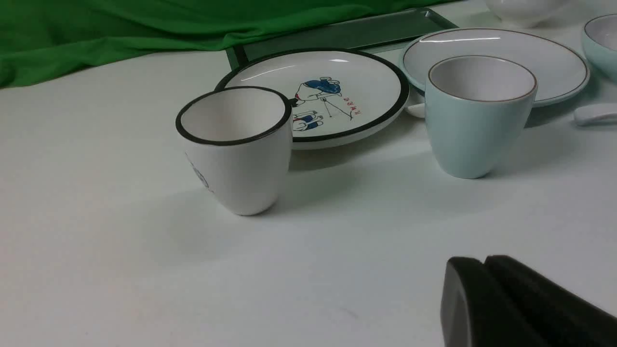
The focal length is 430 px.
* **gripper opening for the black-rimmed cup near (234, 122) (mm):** 67
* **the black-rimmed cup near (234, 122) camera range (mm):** 322
